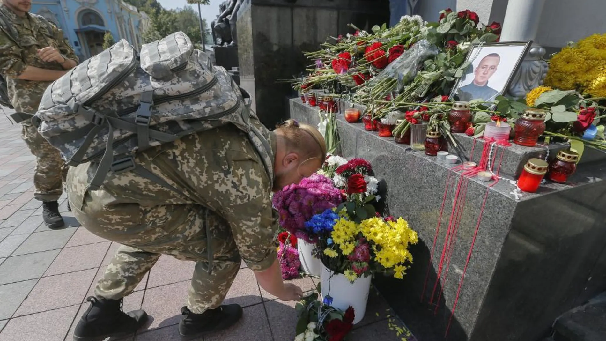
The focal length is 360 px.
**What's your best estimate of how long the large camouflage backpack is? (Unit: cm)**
About 45.9 centimetres.

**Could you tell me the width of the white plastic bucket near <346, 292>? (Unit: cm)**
About 18.0 centimetres.

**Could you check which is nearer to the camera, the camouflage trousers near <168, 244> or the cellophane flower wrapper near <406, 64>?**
The camouflage trousers.

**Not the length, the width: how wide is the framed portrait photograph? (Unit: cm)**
About 19.2 centimetres.

